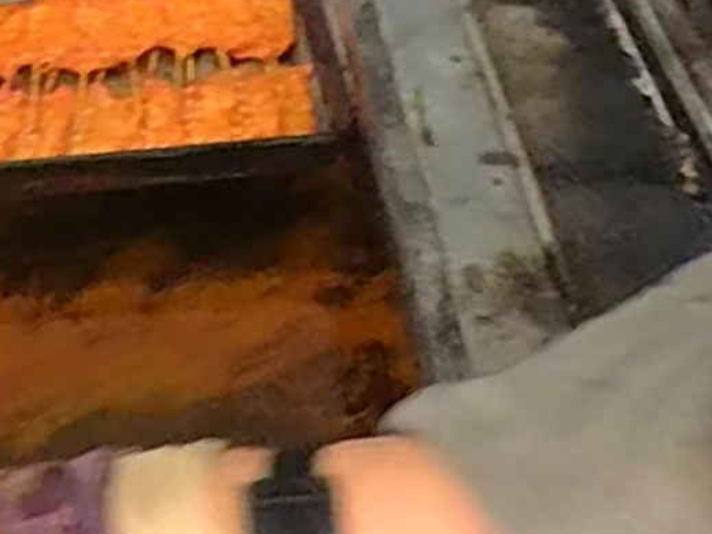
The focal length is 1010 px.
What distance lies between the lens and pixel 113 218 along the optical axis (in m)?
0.842

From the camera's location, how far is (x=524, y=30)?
823 mm

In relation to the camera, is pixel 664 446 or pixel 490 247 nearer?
pixel 664 446

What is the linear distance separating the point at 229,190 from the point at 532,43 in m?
0.271

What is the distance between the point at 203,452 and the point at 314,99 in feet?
1.911

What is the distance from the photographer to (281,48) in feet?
3.357

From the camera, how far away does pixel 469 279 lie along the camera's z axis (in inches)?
23.41

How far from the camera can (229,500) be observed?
36.5 cm

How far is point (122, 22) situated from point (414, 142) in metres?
0.502

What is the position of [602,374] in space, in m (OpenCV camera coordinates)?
(0.085, 0.037, 0.367)

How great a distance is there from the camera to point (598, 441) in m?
0.350

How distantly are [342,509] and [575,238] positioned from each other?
16.08 inches

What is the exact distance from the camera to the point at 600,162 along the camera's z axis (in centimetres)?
75.5

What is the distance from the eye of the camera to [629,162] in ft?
2.511

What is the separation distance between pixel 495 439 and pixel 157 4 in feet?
2.726

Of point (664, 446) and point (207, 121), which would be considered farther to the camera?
point (207, 121)

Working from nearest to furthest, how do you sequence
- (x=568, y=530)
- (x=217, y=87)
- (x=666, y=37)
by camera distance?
(x=568, y=530) < (x=666, y=37) < (x=217, y=87)

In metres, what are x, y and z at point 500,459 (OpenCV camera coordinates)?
(0.048, 0.065, 0.350)

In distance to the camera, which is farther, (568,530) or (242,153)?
(242,153)

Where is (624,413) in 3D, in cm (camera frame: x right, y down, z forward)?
(8.9, 5.0, 35.5)

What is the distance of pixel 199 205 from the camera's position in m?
0.848

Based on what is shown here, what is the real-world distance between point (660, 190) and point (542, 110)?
9.8 cm

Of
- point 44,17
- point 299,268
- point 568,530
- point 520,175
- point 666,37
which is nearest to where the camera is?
point 568,530
